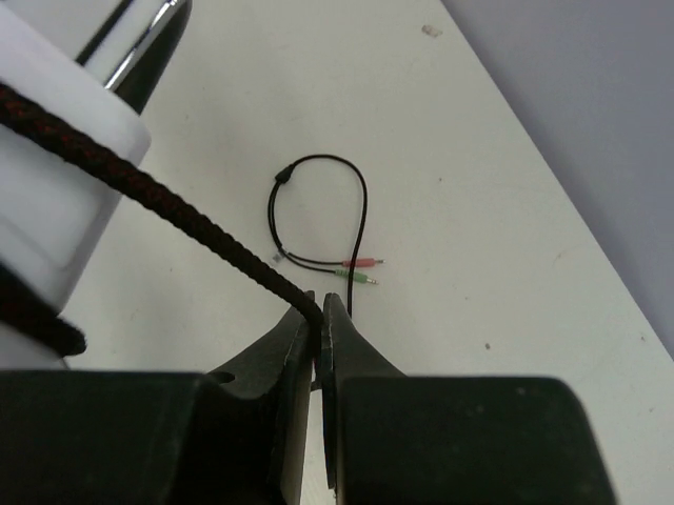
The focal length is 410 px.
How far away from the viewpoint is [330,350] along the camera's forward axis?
93 mm

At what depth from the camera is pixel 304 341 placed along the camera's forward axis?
0.101 metres

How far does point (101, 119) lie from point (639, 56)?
21.48 inches

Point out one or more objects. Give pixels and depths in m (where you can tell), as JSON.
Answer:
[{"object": "white earcup", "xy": [53, 179], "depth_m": 0.063}, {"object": "braided black cable", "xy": [179, 216]}]

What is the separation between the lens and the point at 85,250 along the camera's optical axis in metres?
0.070

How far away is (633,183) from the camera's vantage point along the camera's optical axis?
0.474 m

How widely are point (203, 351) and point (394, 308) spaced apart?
0.195 metres

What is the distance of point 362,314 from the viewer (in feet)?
1.403

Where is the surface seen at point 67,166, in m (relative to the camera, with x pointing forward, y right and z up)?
(0.064, -0.042, 0.014)

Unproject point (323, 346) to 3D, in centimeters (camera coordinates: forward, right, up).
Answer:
(9.8, -0.3, -2.1)

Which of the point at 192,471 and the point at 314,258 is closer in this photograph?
the point at 192,471

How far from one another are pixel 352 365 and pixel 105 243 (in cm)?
39.5

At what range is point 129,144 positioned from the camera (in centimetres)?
7.2

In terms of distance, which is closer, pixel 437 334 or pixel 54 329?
pixel 54 329

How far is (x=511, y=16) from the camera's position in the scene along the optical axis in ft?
1.823

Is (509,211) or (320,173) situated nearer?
(320,173)

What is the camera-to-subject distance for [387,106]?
1.777 ft

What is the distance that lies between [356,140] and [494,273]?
230mm
